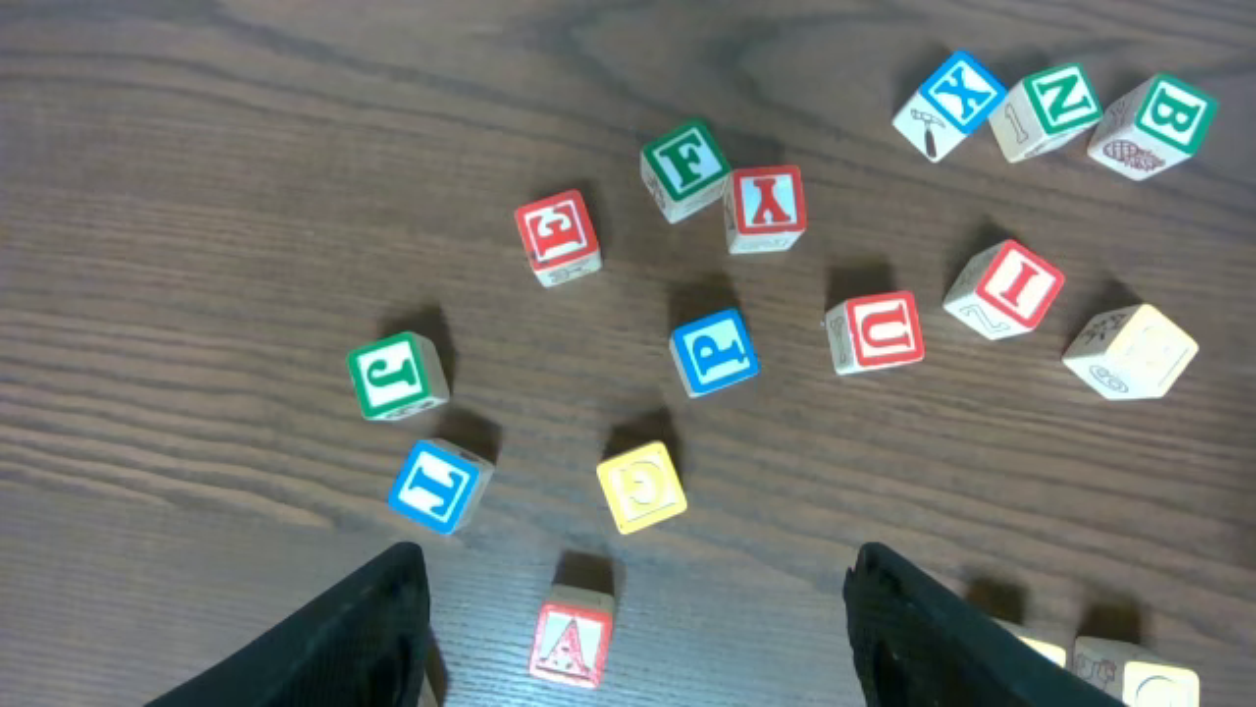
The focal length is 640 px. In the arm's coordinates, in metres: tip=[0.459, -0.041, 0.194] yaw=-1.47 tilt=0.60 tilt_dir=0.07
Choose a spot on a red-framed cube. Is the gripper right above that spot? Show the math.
Red-framed cube: pixel (556, 226)
Spot straight below the gripper: (620, 495)
Error right in the image ≈ -0.030 m
Error up in the image ≈ 0.114 m
Image right, in the arm's axes = (cos(yaw), sin(yaw)) = (cos(-1.47), sin(-1.47)) = (0.101, -0.995)
Image up, in the arm's axes = (-sin(yaw), cos(yaw)) = (0.995, 0.101)
Move = error right × image right + error up × image up = -0.030 × (0.101, -0.995) + 0.114 × (0.995, 0.101) = (0.110, 0.041) m
New position = tip + move = (0.459, -0.041) + (0.110, 0.041) = (0.569, 0.000) m
Distance to move = √(0.110² + 0.041²) = 0.117 m
Lined up (within 0.02 m)? 0.117 ≥ 0.02, so no
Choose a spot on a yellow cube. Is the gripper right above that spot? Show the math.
Yellow cube: pixel (638, 478)
Spot straight below the gripper: (620, 495)
Error right in the image ≈ 0.007 m
Error up in the image ≈ 0.007 m
Image right, in the arm's axes = (cos(yaw), sin(yaw)) = (cos(-1.47), sin(-1.47)) = (0.101, -0.995)
Image up, in the arm's axes = (-sin(yaw), cos(yaw)) = (0.995, 0.101)
Move = error right × image right + error up × image up = 0.007 × (0.101, -0.995) + 0.007 × (0.995, 0.101) = (0.008, -0.006) m
New position = tip + move = (0.459, -0.041) + (0.008, -0.006) = (0.467, -0.047) m
Distance to move = √(0.008² + (-0.006)²) = 0.010 m
Lined up (within 0.02 m)? 0.010 < 0.02, so yes
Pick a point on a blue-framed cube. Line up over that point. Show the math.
Blue-framed cube: pixel (713, 346)
Spot straight below the gripper: (620, 495)
Error right in the image ≈ 0.037 m
Error up in the image ≈ 0.063 m
Image right, in the arm's axes = (cos(yaw), sin(yaw)) = (cos(-1.47), sin(-1.47)) = (0.101, -0.995)
Image up, in the arm's axes = (-sin(yaw), cos(yaw)) = (0.995, 0.101)
Move = error right × image right + error up × image up = 0.037 × (0.101, -0.995) + 0.063 × (0.995, 0.101) = (0.066, -0.030) m
New position = tip + move = (0.459, -0.041) + (0.066, -0.030) = (0.525, -0.071) m
Distance to move = √(0.066² + (-0.030)²) = 0.072 m
Lined up before the move (within 0.02 m)? 0.072 ≥ 0.02, so no
